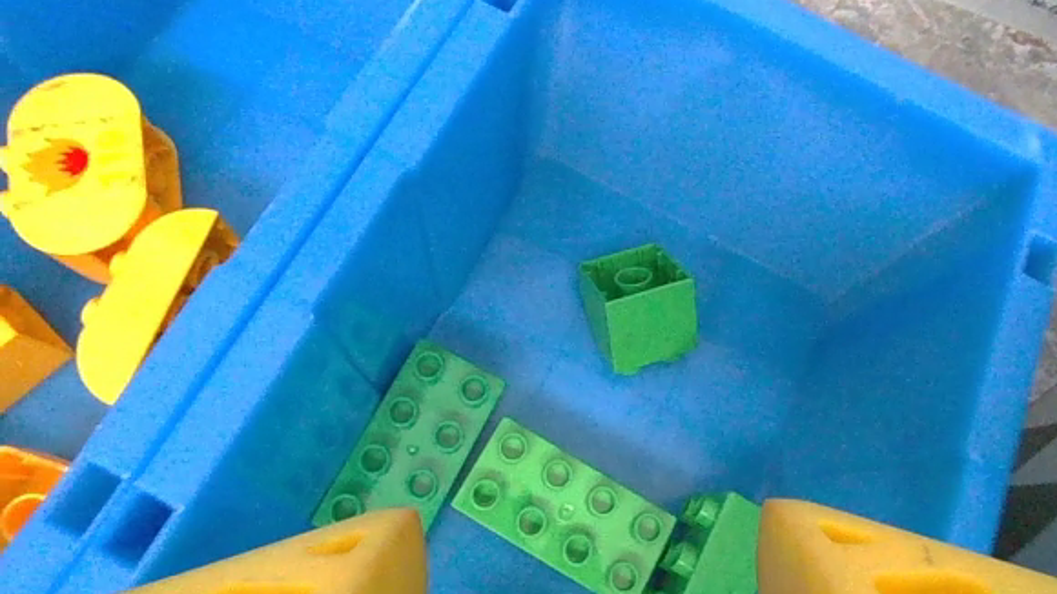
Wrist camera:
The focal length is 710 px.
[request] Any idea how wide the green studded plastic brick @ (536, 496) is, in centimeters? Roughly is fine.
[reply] Probably around 3 cm.
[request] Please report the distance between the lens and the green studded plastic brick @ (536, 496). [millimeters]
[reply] Depth: 218 mm.
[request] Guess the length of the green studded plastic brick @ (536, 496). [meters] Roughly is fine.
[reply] That's around 0.06 m.
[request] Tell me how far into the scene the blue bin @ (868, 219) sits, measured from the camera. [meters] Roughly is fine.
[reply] About 0.22 m.
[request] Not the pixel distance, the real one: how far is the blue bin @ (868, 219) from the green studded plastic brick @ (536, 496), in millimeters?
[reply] Roughly 133 mm.
